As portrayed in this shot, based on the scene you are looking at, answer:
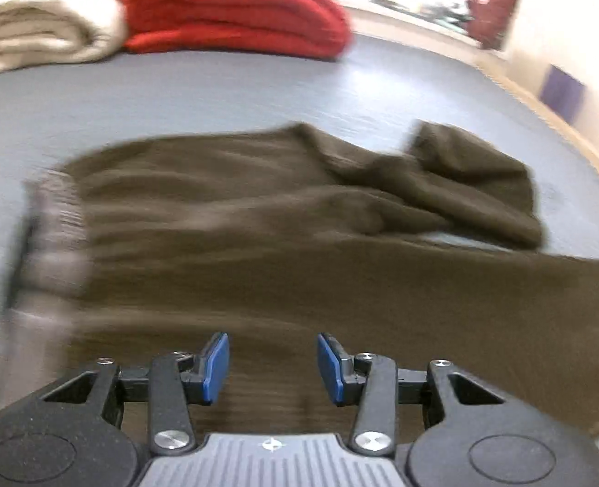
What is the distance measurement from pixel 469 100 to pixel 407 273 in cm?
79.0

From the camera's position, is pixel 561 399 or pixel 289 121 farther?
pixel 289 121

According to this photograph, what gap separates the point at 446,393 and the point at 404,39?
1.513 metres

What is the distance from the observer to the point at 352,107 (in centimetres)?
58.6

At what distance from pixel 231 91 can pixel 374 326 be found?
0.481m

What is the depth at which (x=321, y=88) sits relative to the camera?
2.067ft

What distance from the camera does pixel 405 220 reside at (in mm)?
342

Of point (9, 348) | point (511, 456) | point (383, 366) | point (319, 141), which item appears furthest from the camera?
point (319, 141)

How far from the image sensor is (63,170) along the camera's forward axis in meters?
0.317

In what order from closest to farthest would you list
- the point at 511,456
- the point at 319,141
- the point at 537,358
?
the point at 511,456 < the point at 537,358 < the point at 319,141

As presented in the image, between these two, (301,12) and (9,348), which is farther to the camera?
(301,12)

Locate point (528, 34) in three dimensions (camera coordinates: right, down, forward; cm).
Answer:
(114.4, -104.5, 118.4)

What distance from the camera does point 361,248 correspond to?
296mm

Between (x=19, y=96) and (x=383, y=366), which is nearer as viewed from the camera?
(x=383, y=366)

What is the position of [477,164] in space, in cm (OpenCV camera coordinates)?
(24.0, -10.8, 41.3)

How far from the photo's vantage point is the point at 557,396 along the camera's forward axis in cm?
23.4

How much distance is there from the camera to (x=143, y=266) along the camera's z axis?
0.250 m

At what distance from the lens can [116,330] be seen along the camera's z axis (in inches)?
8.35

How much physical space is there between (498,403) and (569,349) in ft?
1.005

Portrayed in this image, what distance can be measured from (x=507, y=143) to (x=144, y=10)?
0.944 m

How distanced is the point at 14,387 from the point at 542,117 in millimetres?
1539

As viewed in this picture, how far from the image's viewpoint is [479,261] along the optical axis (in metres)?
0.307

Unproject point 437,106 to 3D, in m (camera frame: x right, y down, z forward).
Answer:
(0.317, -0.315, 0.702)
